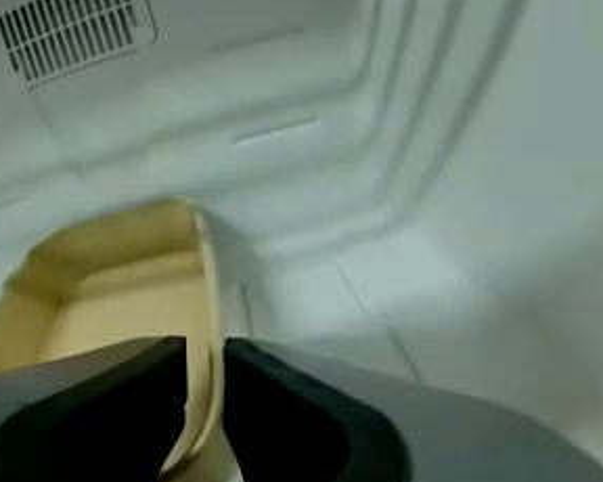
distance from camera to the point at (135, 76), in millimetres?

It's roughly 155 mm from the lens.

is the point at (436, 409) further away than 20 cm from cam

No

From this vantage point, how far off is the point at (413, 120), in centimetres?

Depth: 17 cm.

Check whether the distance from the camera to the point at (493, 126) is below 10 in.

Yes

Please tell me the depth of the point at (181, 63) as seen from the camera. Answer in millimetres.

Roughly 160 mm.

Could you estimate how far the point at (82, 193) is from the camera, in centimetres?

I'd say 18 cm.

